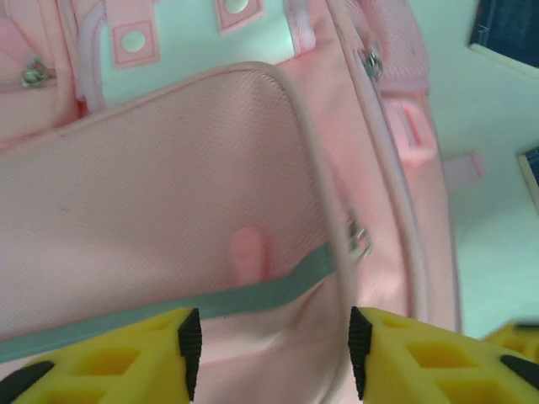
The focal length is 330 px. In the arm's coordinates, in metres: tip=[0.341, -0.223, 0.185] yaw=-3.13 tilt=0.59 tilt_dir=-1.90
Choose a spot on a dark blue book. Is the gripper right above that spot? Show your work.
Dark blue book: at (506, 27)
Spot straight below the gripper: (227, 268)
Offset right in the picture ≈ 0.260 m
Offset up in the picture ≈ 0.218 m
Picture right, in the arm's axes = (cos(yaw), sin(yaw)) = (cos(-3.13), sin(-3.13)) = (-1.000, -0.012)
Picture up, in the arm's axes = (-sin(yaw), cos(yaw)) = (0.012, -1.000)
Move = offset right * picture right + offset up * picture up = 0.260 * (-1.000, -0.012) + 0.218 * (0.012, -1.000) = (-0.257, -0.221) m
Goal = tip + move = (0.341, -0.223) + (-0.257, -0.221) = (0.084, -0.444) m
Distance to move = sqrt((-0.257)^2 + (-0.221)^2) = 0.339 m
Lined up (within 0.02 m)? 0.339 >= 0.02, so no
